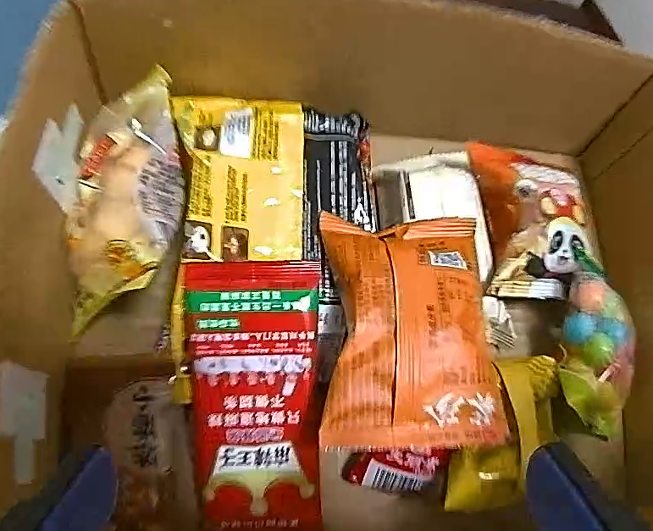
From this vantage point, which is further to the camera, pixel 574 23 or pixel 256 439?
pixel 574 23

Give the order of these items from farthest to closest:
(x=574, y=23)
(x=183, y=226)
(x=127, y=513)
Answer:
(x=574, y=23) → (x=183, y=226) → (x=127, y=513)

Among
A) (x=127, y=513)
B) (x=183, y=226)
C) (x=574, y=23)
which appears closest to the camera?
(x=127, y=513)

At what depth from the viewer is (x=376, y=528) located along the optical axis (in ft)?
0.77

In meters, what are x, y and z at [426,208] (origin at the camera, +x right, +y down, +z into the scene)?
(0.052, -0.030, 0.267)

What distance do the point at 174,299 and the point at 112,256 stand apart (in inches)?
1.34

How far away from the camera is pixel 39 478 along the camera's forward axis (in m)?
0.19

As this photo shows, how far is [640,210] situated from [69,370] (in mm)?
331

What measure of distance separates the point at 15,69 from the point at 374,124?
717 millimetres

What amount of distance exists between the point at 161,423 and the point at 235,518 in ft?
0.18

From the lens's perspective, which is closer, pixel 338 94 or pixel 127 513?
pixel 127 513

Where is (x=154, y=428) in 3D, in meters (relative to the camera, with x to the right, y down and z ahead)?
(-0.075, 0.070, 0.210)

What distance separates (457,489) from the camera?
20.2cm

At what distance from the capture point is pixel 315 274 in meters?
0.23

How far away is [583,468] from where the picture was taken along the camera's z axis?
0.09 meters

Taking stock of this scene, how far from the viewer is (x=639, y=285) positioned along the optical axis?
0.892 feet

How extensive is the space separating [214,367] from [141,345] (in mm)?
51

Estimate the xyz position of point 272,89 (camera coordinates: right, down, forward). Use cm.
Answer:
(-2.9, -9.6, 27.1)

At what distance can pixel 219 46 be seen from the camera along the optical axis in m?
0.24

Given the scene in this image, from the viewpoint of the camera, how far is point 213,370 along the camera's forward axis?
0.22 meters

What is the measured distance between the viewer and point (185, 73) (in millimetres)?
254

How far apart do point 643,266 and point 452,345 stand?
155 millimetres

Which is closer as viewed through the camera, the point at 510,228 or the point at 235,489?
the point at 235,489
